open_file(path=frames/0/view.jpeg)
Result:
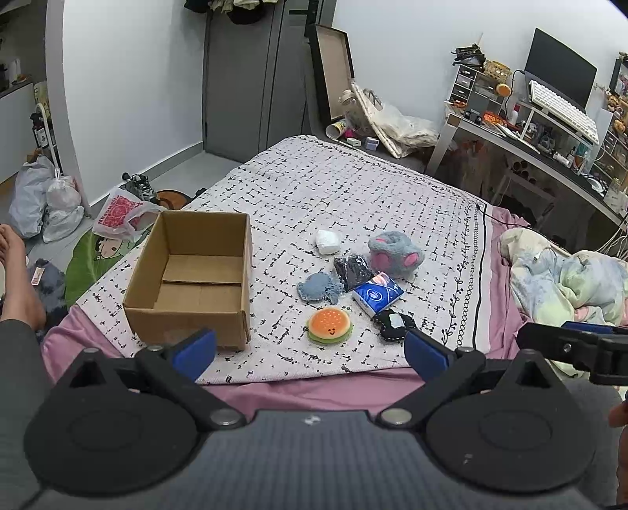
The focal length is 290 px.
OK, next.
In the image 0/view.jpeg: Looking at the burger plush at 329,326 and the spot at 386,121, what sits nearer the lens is the burger plush at 329,326.
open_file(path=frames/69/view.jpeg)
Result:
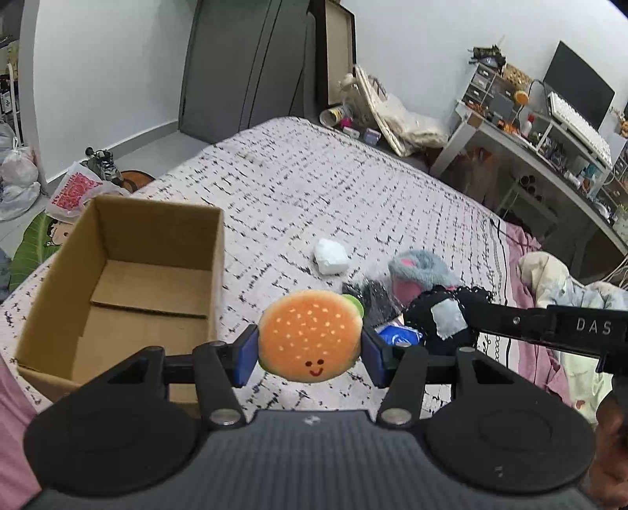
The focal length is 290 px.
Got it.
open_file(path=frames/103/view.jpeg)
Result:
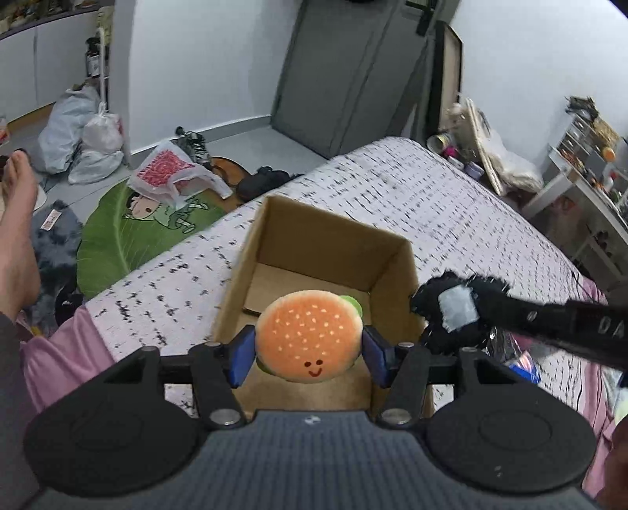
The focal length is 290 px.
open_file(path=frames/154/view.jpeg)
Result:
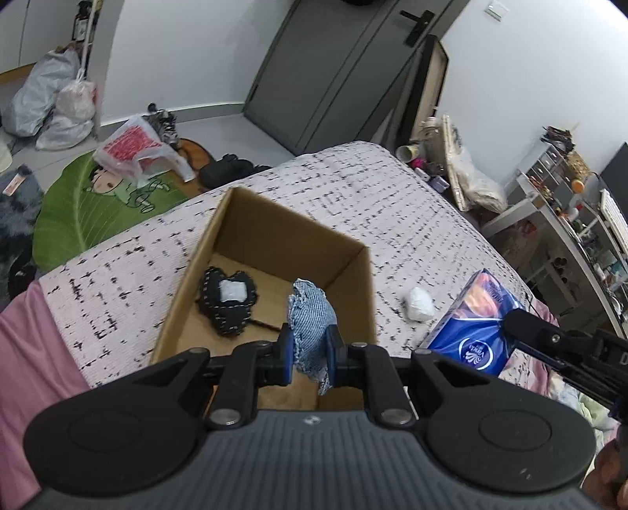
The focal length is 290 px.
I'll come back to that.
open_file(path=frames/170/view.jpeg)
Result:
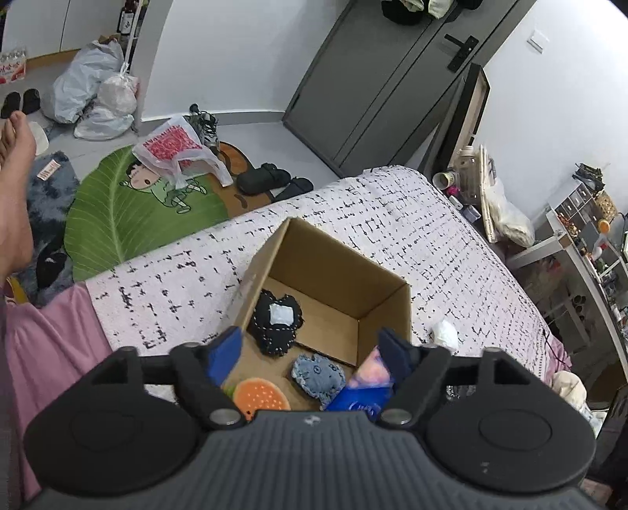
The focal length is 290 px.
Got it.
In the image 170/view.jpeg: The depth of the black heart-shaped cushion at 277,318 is 28.3 centimeters.
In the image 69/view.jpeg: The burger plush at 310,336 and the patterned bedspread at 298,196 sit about 38.1 centimeters from each other.
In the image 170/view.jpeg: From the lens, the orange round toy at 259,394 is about 22.4 centimeters away.
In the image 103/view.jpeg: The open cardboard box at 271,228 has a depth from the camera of 29.3 centimeters.
